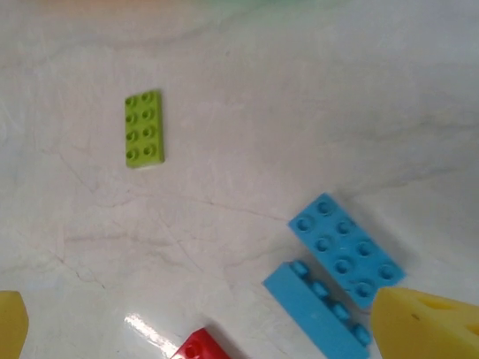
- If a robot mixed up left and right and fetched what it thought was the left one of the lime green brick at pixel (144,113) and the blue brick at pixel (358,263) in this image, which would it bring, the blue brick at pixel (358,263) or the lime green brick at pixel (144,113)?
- The blue brick
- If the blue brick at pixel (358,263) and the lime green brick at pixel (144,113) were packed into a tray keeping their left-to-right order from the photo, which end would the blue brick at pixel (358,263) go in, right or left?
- Right
